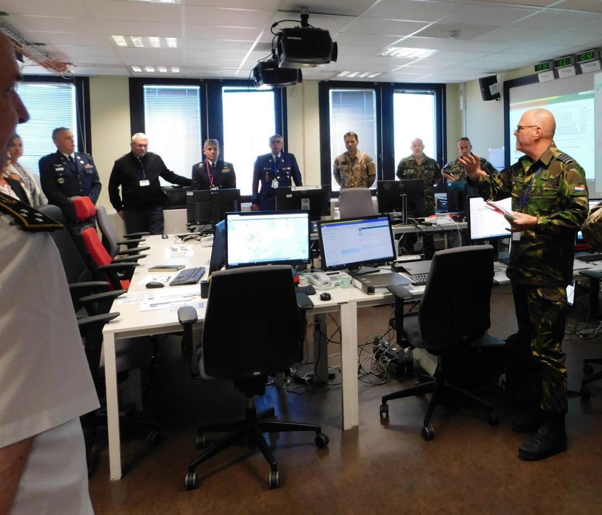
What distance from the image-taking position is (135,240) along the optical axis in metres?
4.71

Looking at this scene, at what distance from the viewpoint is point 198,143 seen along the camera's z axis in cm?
755

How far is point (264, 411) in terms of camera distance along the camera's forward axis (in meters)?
2.56

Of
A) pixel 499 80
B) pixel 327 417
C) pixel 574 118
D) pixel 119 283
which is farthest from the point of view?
pixel 499 80

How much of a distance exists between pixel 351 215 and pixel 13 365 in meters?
4.70

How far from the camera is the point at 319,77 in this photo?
7590 mm

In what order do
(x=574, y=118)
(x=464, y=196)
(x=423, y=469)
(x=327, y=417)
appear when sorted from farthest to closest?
(x=574, y=118)
(x=464, y=196)
(x=327, y=417)
(x=423, y=469)

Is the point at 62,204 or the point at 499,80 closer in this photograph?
the point at 62,204

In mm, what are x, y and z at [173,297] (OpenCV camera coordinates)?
(-711, 226, 2664)

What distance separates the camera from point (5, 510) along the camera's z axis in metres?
0.56

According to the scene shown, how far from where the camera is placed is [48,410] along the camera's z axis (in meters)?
0.60

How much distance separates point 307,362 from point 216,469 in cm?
135

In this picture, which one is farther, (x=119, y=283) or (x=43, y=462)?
(x=119, y=283)

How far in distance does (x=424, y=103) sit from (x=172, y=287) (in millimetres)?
7205

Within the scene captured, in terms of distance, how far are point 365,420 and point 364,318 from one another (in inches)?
74.8

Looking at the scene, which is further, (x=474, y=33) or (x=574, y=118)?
(x=574, y=118)

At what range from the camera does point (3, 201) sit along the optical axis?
1.93 ft

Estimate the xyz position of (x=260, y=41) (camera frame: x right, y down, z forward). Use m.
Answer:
(-0.45, -2.38, 5.25)

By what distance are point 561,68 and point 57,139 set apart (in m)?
6.53

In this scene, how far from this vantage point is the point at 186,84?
289 inches

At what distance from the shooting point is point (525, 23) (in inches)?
196

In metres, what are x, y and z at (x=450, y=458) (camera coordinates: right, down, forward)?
(0.73, 0.98, 2.32)

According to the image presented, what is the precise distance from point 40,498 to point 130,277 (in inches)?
136
